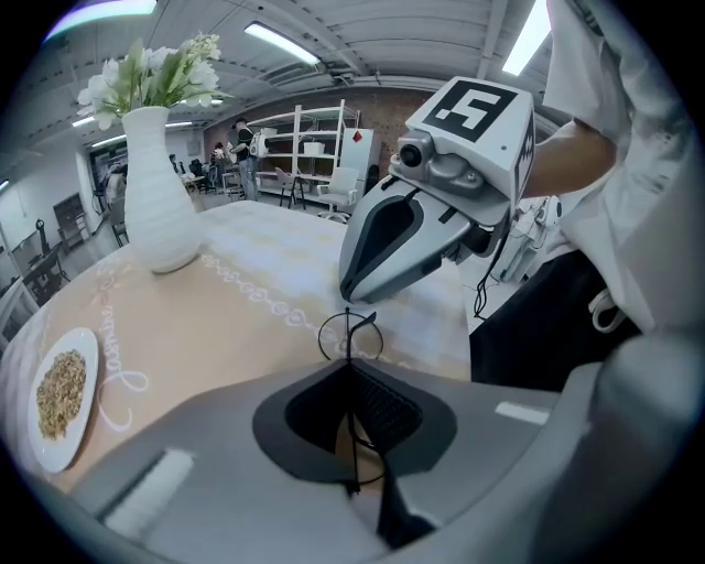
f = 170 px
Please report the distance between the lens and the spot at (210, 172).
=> 10.8 feet.
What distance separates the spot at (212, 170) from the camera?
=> 10.7 feet.
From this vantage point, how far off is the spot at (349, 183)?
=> 8.0 feet.
